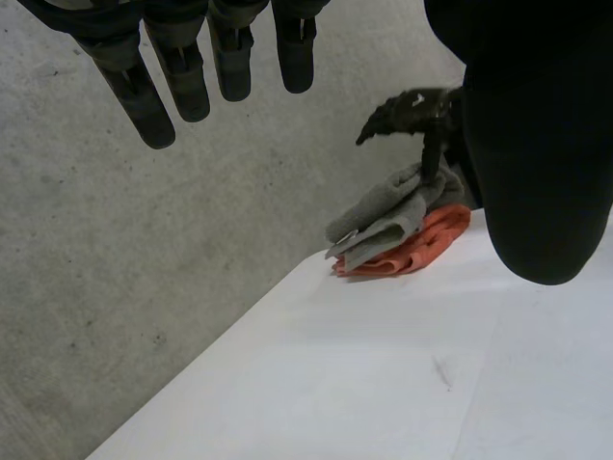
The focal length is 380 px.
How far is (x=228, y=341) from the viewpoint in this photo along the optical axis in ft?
2.314

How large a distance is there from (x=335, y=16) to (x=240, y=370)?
4.119 feet

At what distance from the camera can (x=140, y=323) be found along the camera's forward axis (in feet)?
2.179

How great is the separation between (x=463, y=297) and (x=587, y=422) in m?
0.210

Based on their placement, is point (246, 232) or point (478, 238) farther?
point (246, 232)

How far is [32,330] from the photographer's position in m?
0.555

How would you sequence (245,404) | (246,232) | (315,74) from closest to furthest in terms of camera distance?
1. (245,404)
2. (246,232)
3. (315,74)

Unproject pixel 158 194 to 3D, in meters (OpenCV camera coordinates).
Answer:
(-0.289, -0.070, 0.738)

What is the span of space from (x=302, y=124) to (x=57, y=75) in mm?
604

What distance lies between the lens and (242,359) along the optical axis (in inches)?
23.86

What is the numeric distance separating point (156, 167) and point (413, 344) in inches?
23.10

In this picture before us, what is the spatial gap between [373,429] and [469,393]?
90 millimetres

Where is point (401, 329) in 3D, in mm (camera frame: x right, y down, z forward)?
(115, 121, 459)

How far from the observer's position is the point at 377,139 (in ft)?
4.454

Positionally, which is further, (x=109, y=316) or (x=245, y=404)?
(x=109, y=316)

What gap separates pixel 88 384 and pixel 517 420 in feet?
1.963

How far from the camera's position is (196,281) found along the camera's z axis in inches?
29.71

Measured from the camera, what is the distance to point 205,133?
848mm

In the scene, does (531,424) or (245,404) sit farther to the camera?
(245,404)

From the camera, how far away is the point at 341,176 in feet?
3.823

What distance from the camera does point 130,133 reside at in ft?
2.380

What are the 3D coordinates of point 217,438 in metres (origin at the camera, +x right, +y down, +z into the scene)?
(-0.104, 0.243, 0.437)

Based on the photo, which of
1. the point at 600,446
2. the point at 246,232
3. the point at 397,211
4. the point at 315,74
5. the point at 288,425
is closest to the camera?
the point at 600,446
